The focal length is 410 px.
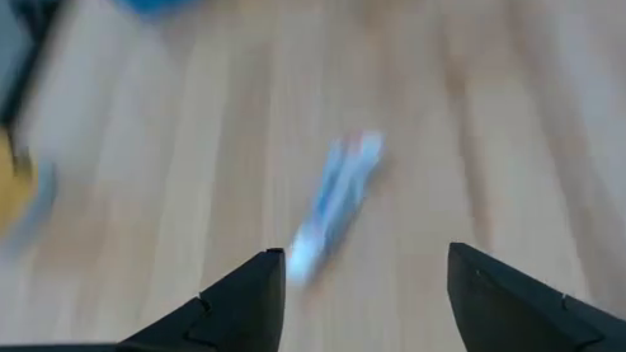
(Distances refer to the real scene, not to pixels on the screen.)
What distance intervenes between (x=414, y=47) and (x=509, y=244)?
166 millimetres

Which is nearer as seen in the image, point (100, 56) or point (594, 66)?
point (594, 66)

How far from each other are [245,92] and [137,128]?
0.121 m

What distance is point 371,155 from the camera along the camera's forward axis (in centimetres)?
27.6

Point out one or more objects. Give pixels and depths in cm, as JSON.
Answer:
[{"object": "tube", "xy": [335, 202], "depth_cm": 26.9}]

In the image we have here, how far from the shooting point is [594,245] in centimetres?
20.3

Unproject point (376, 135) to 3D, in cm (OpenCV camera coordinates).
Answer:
(4.5, -2.8, 28.9)

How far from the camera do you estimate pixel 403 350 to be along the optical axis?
0.217m

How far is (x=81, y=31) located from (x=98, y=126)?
200mm

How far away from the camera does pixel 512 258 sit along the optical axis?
216 mm

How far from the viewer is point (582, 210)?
0.213m

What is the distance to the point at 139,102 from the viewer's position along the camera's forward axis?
1.395ft

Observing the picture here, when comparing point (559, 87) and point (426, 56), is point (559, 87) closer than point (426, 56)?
Yes

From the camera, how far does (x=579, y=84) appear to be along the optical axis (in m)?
0.246

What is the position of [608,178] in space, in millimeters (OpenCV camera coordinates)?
(159, 1, 215)

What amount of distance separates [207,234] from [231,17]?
0.785 feet

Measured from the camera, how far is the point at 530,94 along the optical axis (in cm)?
25.6

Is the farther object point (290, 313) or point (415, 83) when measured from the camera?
point (415, 83)
